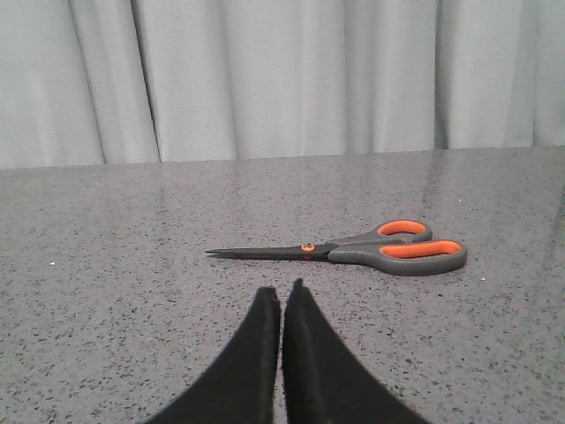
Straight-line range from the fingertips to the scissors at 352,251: 226mm.
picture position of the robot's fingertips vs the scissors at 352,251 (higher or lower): Lower.
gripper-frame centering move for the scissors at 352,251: 57mm to the right, then 87mm down.
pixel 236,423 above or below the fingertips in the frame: Below.
